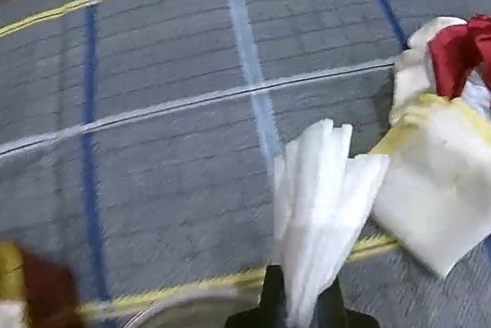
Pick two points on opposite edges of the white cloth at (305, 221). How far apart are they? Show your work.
Real span: about 2.7 cm
Endpoints: (274, 205), (353, 245)
Span in pixels = sqrt((353 - 274)^2 + (245 - 205)^2) = 89 px
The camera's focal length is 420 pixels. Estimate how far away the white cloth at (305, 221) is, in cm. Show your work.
Distance = focal length * real span / span in pixels = 420 * 2.7 / 89 = 12.7 cm
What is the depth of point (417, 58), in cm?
23.5
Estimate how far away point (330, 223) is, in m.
0.119
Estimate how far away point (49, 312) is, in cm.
15.4
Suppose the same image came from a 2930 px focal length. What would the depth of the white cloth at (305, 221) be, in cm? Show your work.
Distance = focal length * real span / span in pixels = 2930 * 2.7 / 89 = 88.9 cm
